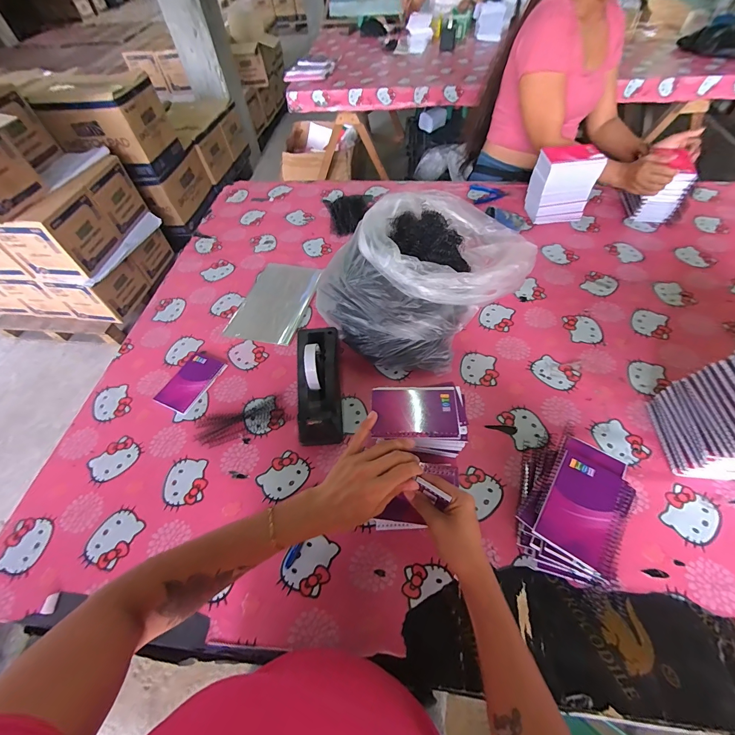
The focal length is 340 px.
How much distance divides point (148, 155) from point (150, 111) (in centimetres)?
30.4

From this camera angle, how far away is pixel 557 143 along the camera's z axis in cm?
92.9

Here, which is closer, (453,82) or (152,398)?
(152,398)

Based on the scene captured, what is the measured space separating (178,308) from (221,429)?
1.273 feet

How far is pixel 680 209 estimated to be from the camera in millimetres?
900

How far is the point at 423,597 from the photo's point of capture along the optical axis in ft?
1.584

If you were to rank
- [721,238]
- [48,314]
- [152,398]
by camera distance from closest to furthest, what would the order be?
[152,398] → [721,238] → [48,314]

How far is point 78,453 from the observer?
629 millimetres

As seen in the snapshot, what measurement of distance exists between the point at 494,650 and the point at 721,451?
439mm

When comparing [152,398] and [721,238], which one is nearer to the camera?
[152,398]

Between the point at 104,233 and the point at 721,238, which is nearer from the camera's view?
the point at 721,238

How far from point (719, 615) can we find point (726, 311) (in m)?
0.636

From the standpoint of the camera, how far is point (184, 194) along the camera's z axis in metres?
2.370

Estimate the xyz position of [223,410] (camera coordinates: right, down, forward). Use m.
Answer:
(-0.286, 0.085, 0.669)

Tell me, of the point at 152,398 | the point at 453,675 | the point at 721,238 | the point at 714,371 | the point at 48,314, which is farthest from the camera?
the point at 48,314

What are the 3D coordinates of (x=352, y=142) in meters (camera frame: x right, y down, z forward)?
(-0.102, -1.562, 2.340)

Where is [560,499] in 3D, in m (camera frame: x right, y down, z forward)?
(0.257, 0.175, 0.449)

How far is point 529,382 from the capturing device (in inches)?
26.45

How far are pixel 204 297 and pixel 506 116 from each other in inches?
40.35

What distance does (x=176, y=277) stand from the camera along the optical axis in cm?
90.7

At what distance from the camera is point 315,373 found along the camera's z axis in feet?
1.914

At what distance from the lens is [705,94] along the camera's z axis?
5.513 feet

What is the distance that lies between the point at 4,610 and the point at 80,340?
77.99 inches
